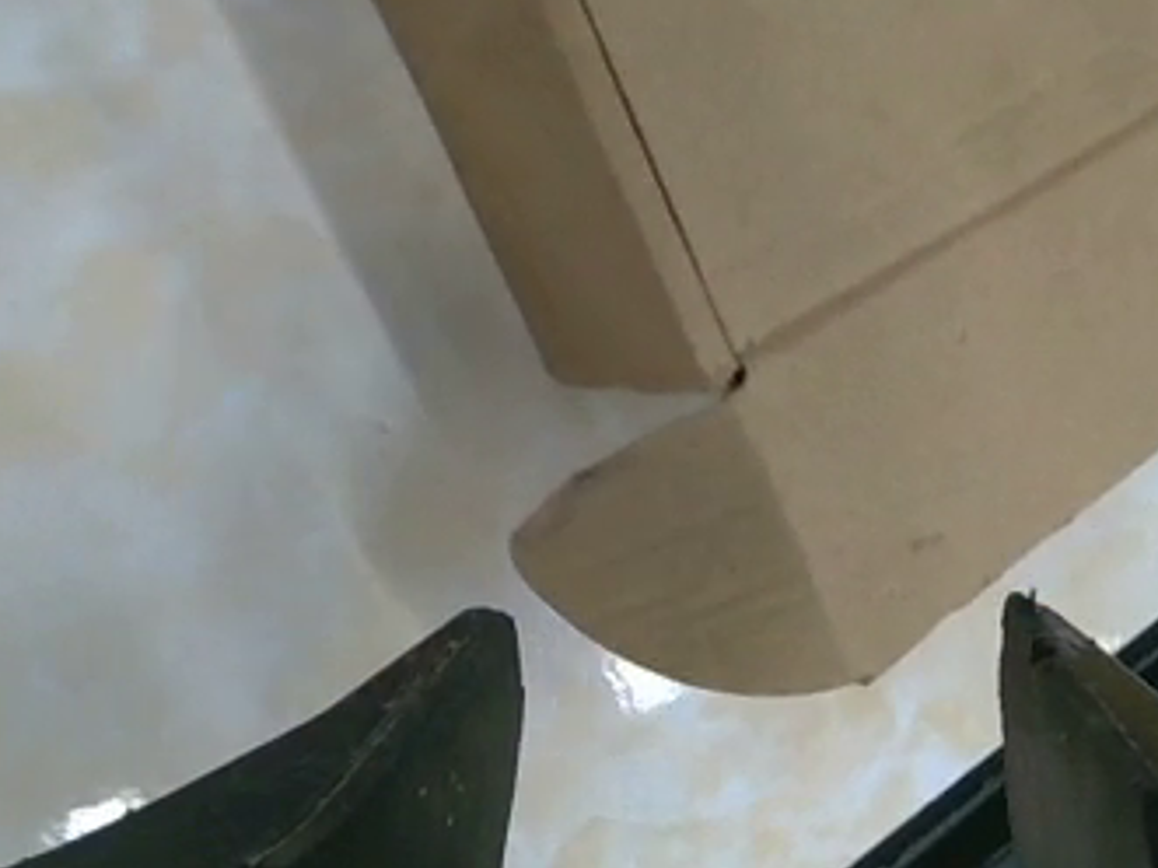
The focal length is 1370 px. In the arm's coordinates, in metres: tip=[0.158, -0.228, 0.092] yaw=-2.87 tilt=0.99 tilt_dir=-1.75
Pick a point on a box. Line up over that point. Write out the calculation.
Box: pixel (939, 43)
Where the gripper would land: (552, 593)
Error right in the picture ≈ 0.050 m
Error up in the picture ≈ 0.078 m
Picture right, in the arm's axes = (cos(yaw), sin(yaw)) = (cos(-2.87), sin(-2.87)) = (-0.963, -0.268)
Picture up, in the arm's axes = (-sin(yaw), cos(yaw)) = (0.268, -0.963)
Move = error right · picture right + error up · picture up = 0.050 · (-0.963, -0.268) + 0.078 · (0.268, -0.963) = (-0.027, -0.089) m
Target = tip + move = (0.158, -0.228) + (-0.027, -0.089) = (0.131, -0.317) m
Length of the move = √((-0.027)² + (-0.089)²) = 0.093 m
Lined up before the move (within 0.02 m)? 0.093 ≥ 0.02, so no
